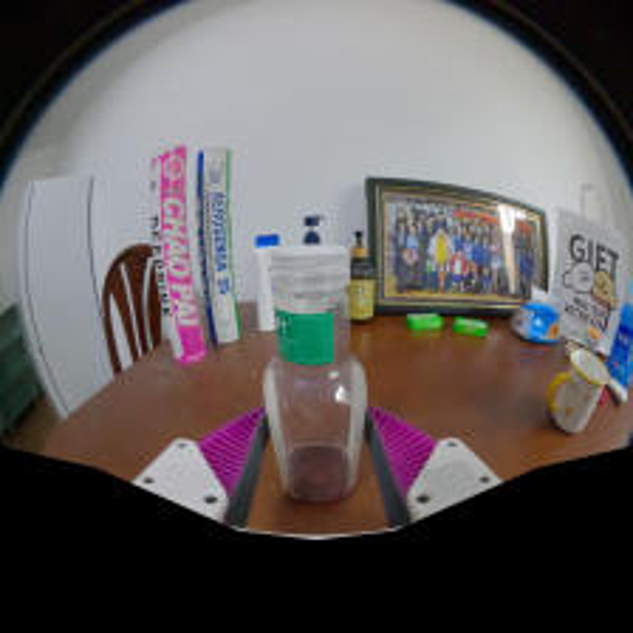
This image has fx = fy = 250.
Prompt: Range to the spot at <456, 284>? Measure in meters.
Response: 0.571 meters.

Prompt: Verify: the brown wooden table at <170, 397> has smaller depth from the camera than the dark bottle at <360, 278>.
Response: Yes.

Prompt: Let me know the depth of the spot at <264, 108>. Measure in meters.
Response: 0.521 meters.

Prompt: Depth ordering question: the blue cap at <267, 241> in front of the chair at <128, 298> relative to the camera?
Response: Yes.

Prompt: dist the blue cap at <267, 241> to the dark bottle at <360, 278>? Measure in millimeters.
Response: 210 millimeters.

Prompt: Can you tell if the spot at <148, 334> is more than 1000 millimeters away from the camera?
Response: No.

